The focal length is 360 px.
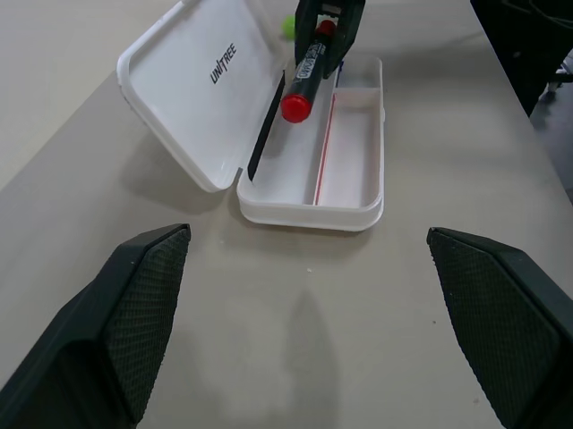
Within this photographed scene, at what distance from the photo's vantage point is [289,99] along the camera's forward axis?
0.234m

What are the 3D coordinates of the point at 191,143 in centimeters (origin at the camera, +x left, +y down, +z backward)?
(5.6, -4.3, -21.0)

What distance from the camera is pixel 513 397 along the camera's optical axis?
66mm

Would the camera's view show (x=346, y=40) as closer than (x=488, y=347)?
No

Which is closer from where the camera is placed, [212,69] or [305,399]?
[305,399]

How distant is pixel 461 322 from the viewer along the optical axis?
0.279 ft

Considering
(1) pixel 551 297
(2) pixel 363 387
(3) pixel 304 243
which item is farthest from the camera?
(3) pixel 304 243

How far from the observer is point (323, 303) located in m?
0.192

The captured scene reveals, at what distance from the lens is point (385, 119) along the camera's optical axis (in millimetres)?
284

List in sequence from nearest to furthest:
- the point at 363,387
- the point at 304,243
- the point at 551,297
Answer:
1. the point at 551,297
2. the point at 363,387
3. the point at 304,243

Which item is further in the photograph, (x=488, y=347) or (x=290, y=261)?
(x=290, y=261)

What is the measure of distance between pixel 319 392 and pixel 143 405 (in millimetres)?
110

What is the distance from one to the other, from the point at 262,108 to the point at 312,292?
16.8 centimetres

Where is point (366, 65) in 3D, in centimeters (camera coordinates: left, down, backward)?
(-7.4, -13.8, -32.1)

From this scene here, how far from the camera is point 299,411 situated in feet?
0.517

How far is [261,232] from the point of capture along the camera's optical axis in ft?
0.751

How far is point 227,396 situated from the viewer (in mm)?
166

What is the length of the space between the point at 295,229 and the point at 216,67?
0.413ft

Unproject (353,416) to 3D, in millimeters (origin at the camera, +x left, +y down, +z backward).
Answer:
(-29, 86, -150)

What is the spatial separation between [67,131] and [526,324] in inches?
15.35

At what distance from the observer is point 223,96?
24.9cm

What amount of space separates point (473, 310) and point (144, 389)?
7.3 centimetres

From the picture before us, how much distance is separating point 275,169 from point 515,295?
0.203m
